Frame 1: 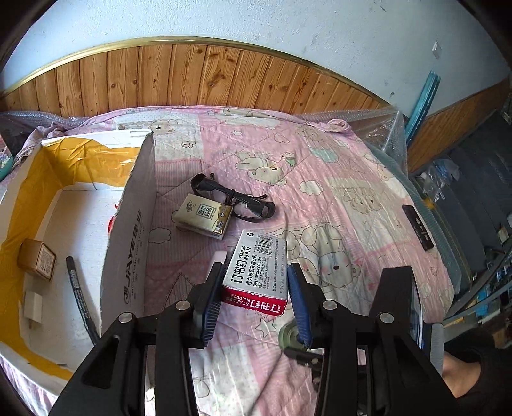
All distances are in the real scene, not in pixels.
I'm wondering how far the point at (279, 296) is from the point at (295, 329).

16.0 cm.

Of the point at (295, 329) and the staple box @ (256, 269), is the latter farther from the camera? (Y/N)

N.

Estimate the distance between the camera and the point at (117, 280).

12.4 cm.

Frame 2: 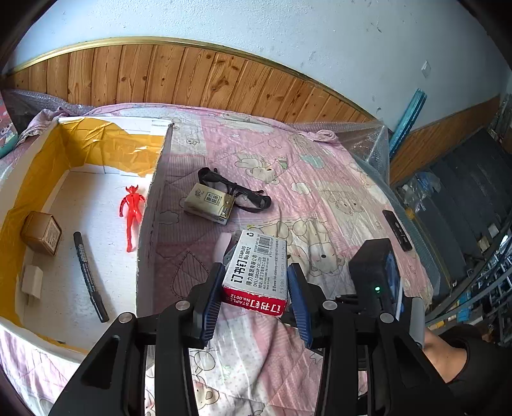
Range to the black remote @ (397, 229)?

56.9 cm.

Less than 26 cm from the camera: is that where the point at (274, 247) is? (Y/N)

Y.

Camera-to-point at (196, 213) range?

30.9 cm.

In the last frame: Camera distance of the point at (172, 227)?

28.4 cm.

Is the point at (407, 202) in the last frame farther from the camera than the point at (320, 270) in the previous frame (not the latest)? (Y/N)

Y.

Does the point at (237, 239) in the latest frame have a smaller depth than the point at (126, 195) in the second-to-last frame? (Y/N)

N.

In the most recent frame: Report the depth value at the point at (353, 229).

46.1 cm.

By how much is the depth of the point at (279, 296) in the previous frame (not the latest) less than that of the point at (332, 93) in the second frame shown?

52.1 cm.

